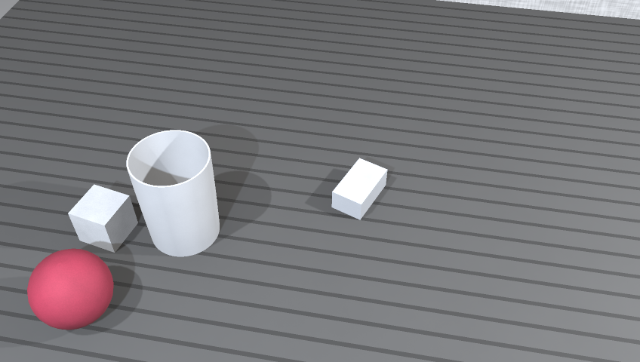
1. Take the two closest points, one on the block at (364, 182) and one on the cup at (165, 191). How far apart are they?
9.8 cm
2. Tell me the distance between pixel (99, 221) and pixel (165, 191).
7.8 cm
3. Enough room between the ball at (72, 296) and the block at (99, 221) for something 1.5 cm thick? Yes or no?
yes
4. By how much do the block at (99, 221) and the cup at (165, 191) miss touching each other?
1.3 cm
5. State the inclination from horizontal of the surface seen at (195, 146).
89°
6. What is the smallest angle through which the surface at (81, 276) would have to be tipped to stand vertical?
55°
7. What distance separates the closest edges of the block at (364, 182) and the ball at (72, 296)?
19.1 cm
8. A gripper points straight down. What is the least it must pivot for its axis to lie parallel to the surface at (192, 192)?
1°
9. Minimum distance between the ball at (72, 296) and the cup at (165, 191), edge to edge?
4.5 cm
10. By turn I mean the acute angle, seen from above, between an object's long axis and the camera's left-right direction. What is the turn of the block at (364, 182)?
59°
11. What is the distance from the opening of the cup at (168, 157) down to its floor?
8.2 cm
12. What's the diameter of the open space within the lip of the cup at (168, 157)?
6.0 cm
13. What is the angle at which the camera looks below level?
46°
